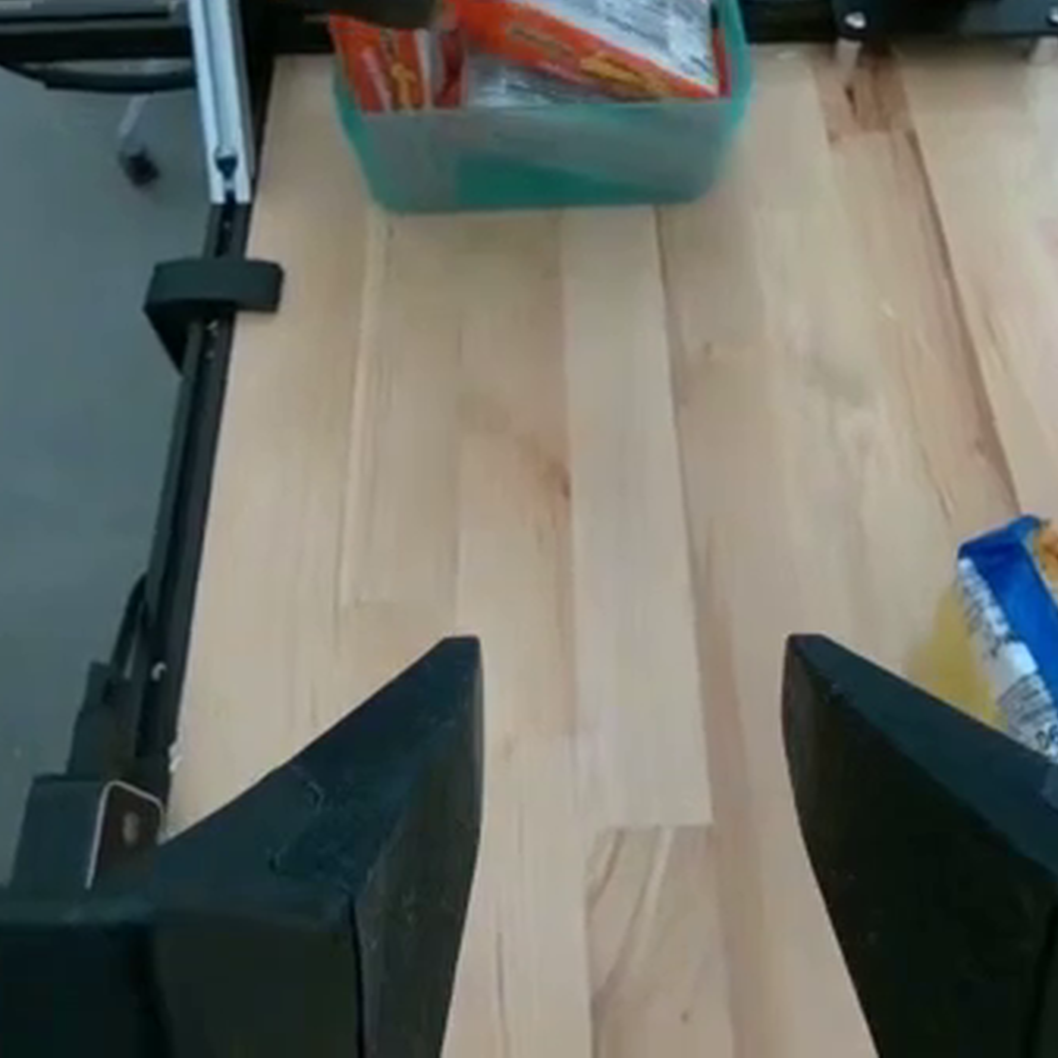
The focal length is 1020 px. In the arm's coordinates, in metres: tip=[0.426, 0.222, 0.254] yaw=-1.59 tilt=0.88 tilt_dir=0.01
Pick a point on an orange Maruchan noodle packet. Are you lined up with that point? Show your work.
Orange Maruchan noodle packet: pixel (588, 4)
Where the gripper would land if lowered vertically: (602, 949)
Error right in the picture ≈ 0.001 m
Error up in the picture ≈ 0.344 m
Picture right, in the arm's axes = (cos(yaw), sin(yaw)) = (cos(-1.59), sin(-1.59)) = (-0.019, -1.000)
Picture up, in the arm's axes = (-sin(yaw), cos(yaw)) = (1.000, -0.019)
Move = error right × picture right + error up × picture up = 0.001 × (-0.019, -1.000) + 0.344 × (1.000, -0.019) = (0.344, -0.008) m
New position = tip + move = (0.426, 0.222) + (0.344, -0.008) = (0.770, 0.214) m
Length of the move = √(0.344² + (-0.008)²) = 0.344 m
Lined up (within 0.02 m)? 0.344 ≥ 0.02, so no
